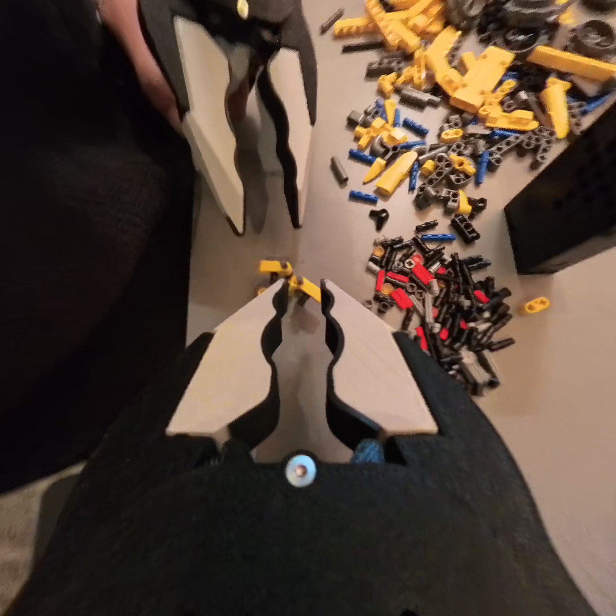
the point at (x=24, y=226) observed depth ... 129 millimeters
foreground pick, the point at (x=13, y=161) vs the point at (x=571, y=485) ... the point at (x=13, y=161)
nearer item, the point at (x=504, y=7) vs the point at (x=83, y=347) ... the point at (x=83, y=347)
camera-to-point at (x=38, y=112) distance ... 134 millimeters
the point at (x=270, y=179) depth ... 228 millimeters
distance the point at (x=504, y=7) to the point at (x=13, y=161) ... 362 millimeters
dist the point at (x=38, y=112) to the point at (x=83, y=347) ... 132 millimeters
